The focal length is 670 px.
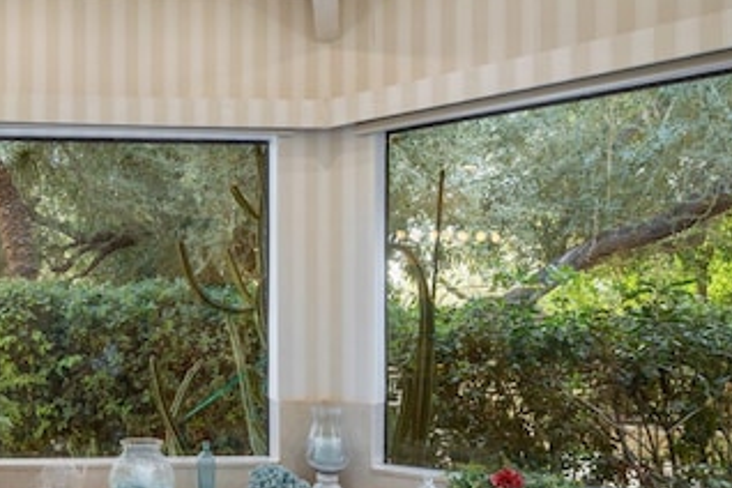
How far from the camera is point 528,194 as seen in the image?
287 cm

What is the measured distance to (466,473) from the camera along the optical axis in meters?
2.46

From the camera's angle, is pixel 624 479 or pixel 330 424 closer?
pixel 624 479

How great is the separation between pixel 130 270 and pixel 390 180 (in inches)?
52.7

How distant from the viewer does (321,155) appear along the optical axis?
327cm

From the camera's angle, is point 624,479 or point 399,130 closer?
point 624,479

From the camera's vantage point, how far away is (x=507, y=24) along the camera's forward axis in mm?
2821

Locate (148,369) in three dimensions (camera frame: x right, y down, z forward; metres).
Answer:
(-1.06, 0.63, 3.27)

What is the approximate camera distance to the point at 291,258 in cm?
323

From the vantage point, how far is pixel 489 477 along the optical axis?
241cm

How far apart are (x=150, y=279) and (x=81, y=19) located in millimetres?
1225

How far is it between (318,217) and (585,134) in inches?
50.2

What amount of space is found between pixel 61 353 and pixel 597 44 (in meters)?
2.75

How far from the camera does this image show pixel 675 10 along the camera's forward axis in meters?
2.44

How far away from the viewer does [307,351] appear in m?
3.19

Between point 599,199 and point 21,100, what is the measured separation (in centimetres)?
254

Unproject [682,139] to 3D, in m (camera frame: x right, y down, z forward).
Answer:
(1.21, -0.39, 2.53)

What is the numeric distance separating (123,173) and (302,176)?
87 centimetres

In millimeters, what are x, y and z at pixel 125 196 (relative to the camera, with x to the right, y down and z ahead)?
(-1161, -214, 3336)

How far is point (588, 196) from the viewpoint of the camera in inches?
107
